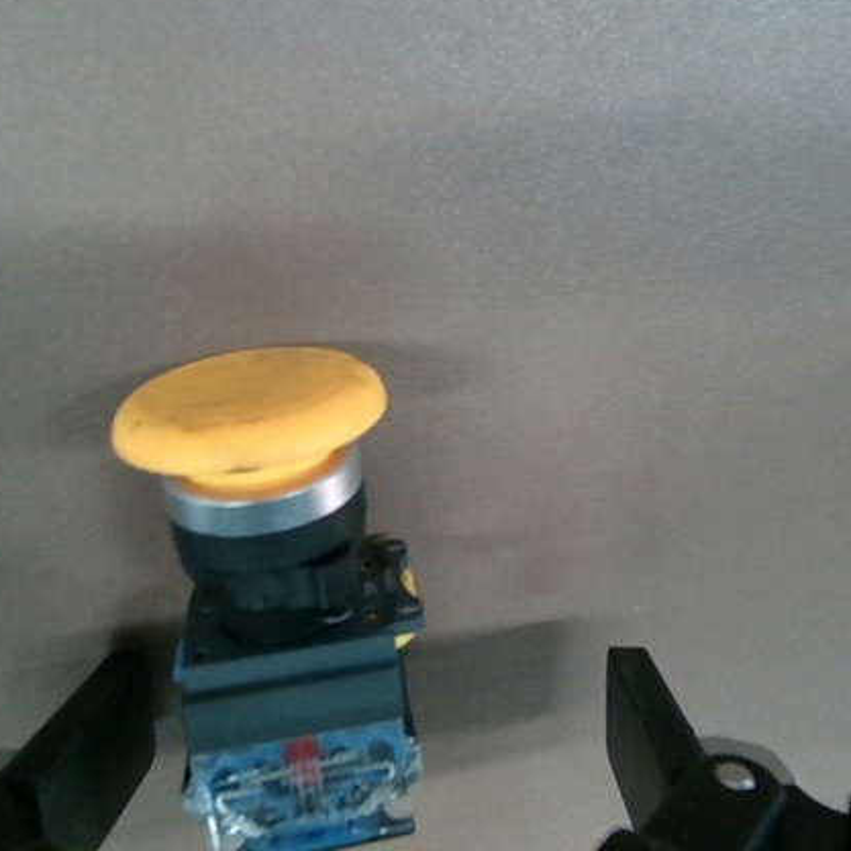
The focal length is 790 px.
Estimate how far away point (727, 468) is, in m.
0.155
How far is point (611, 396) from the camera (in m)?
0.146
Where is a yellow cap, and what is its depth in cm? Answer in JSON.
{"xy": [256, 423], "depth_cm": 10.7}
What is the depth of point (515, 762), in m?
0.163
